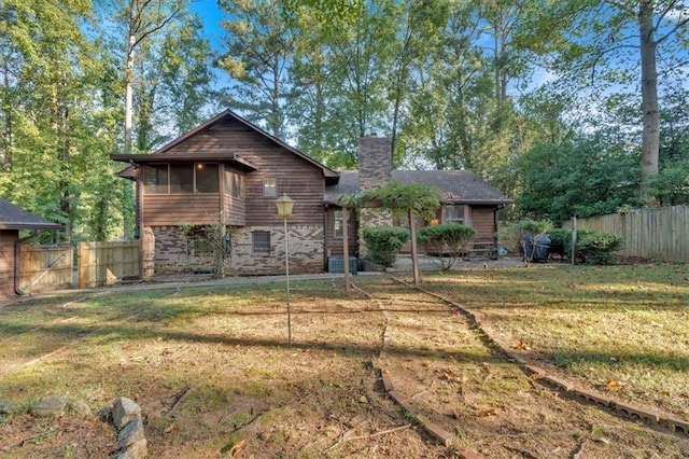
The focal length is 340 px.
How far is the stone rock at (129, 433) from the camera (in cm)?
255.9
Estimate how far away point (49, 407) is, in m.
3.01
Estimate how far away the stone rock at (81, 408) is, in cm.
300.8
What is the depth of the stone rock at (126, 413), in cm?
282.6
